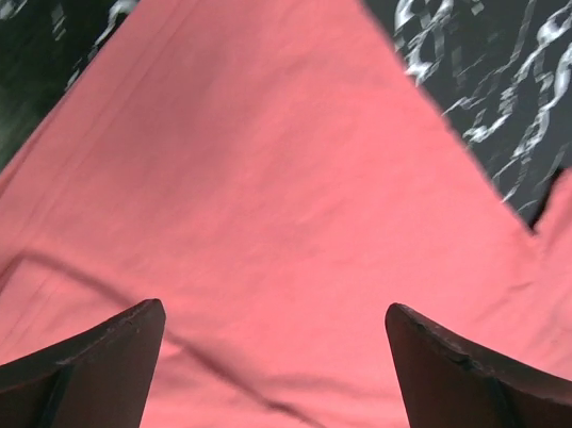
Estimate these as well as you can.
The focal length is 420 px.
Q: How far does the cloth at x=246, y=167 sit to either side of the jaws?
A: 1.8 cm left.
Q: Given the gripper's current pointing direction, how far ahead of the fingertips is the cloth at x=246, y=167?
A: 11.4 cm.
